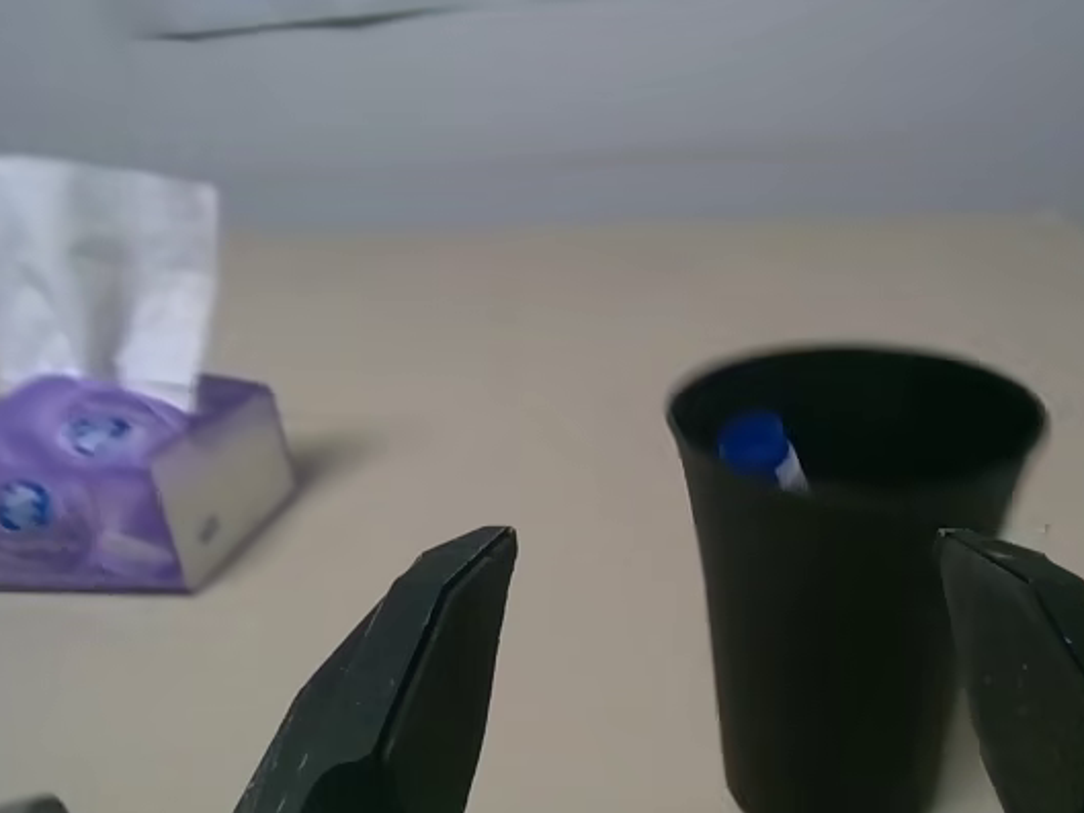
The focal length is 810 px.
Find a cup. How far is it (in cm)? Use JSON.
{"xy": [857, 594], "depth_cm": 17.0}
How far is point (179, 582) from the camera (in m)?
0.337
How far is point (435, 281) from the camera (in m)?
0.812
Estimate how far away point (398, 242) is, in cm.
101.5
